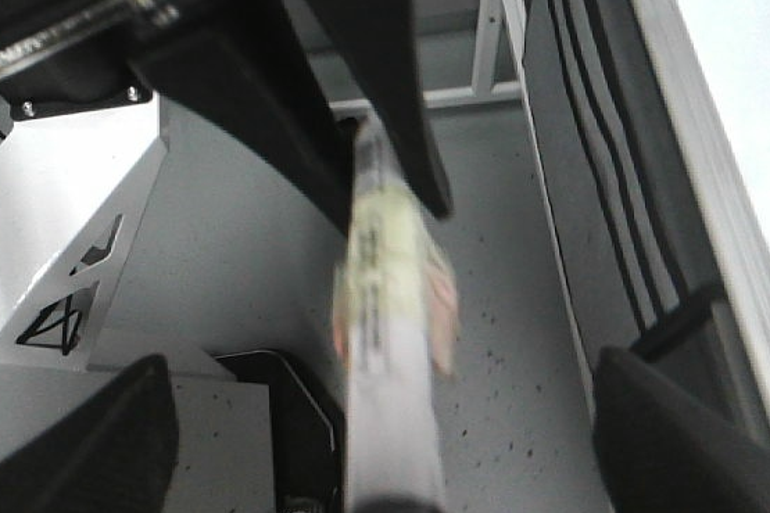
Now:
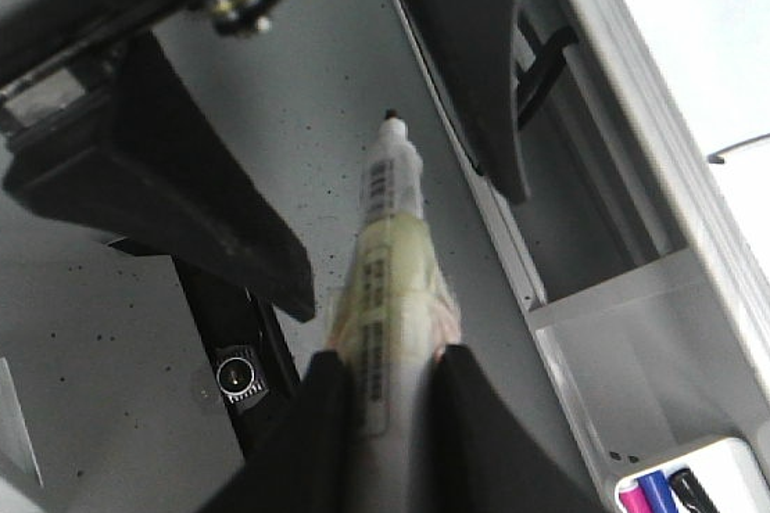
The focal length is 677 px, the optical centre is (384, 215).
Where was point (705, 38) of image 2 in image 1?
out of view
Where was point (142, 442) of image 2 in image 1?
out of view
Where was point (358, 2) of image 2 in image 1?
[510, 172]
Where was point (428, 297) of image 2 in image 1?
moved
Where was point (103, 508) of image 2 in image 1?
out of view
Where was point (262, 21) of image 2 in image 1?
moved
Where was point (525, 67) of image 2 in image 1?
[667, 312]
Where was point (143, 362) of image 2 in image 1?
[210, 500]
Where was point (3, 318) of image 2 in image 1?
hidden
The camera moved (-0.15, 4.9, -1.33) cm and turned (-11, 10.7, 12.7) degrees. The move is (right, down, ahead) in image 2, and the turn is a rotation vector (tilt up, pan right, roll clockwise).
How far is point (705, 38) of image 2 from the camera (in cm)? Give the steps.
In image 1: out of view, so can't triangulate
Depth by eye ≈ 28.2 cm
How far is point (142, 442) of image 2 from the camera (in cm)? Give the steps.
In image 1: out of view, so can't triangulate
Depth by eye ≈ 65.6 cm
